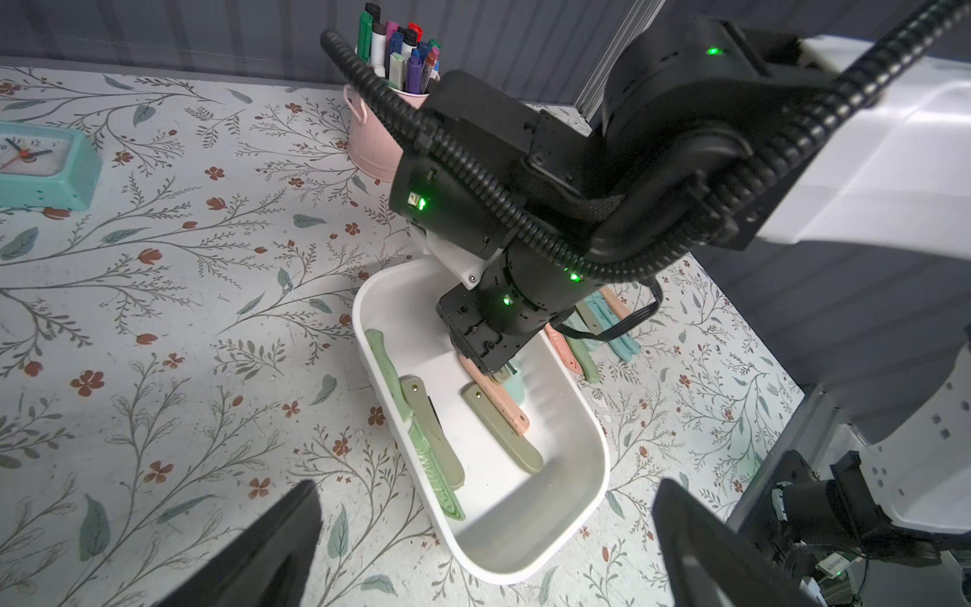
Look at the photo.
end effector tip to the white storage box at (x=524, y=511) distance - 25.0 centimeters
